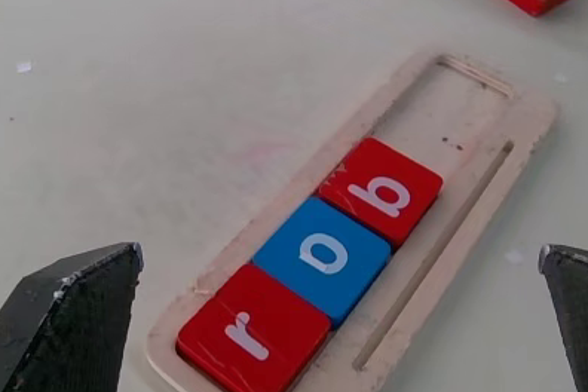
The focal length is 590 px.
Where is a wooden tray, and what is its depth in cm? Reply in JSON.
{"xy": [443, 110], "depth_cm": 22.1}
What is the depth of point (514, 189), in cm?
20.4
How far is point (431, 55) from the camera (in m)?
0.237
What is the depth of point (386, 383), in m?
0.161
